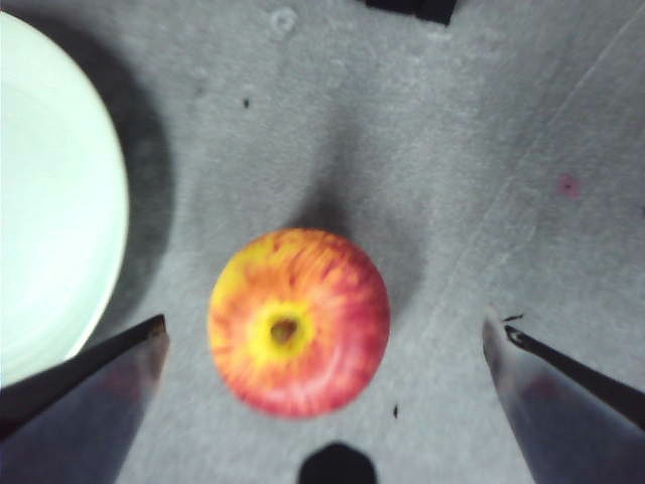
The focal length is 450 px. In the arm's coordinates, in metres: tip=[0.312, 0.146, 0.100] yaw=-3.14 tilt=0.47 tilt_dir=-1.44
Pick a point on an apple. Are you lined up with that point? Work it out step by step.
Apple: pixel (298, 321)
Where the gripper would land: (333, 322)
Gap right in the image ≈ -0.012 m
Gap up in the image ≈ 0.000 m
Image right, in the arm's axes = (cos(yaw), sin(yaw)) = (cos(-3.14), sin(-3.14)) = (-1.000, -0.002)
Image up, in the arm's axes = (-sin(yaw), cos(yaw)) = (0.002, -1.000)
Move = gap right × image right + gap up × image up = -0.012 × (-1.000, -0.002) + 0.000 × (0.002, -1.000) = (0.012, 0.000) m
Goal = tip + move = (0.312, 0.146) + (0.012, 0.000) = (0.324, 0.146) m
Distance to move = √(0.012² + 0.000²) = 0.012 m
Lined up (within 0.02 m)? 0.012 < 0.02, so yes
